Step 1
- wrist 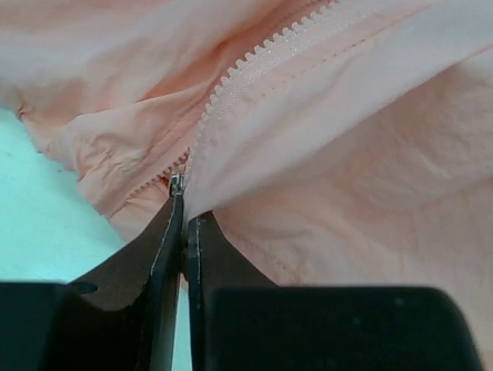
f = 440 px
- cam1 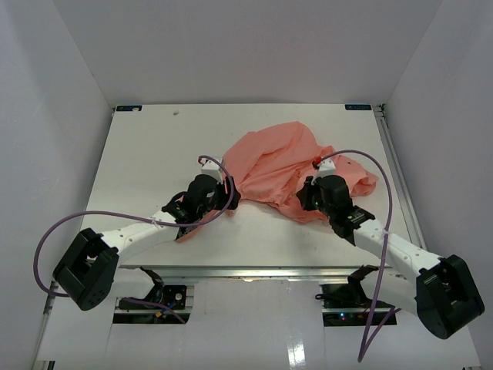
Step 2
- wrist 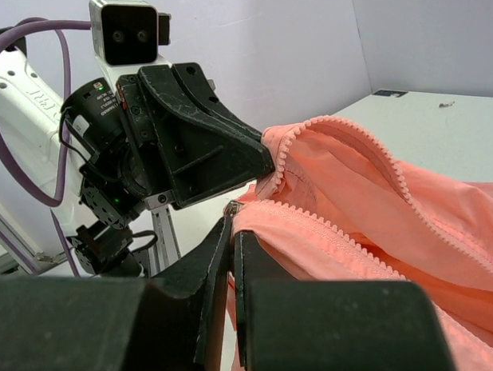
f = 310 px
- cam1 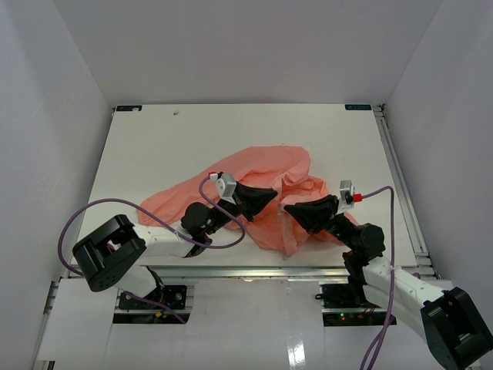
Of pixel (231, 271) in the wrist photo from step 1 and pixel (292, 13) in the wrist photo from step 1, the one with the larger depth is pixel (292, 13) in the wrist photo from step 1.
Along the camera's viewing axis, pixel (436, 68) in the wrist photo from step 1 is 157 mm out.
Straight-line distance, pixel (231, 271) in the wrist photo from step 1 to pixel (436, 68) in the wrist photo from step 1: 115 mm.
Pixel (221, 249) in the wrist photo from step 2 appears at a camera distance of 102 mm.
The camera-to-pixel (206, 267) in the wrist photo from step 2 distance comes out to 86 mm.
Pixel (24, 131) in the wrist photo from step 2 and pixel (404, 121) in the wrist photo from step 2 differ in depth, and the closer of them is pixel (24, 131) in the wrist photo from step 2.
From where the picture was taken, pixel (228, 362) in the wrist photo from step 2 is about 73 mm away.
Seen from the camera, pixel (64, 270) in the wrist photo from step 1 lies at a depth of 252 mm.
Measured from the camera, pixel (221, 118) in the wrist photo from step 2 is 198 mm away.
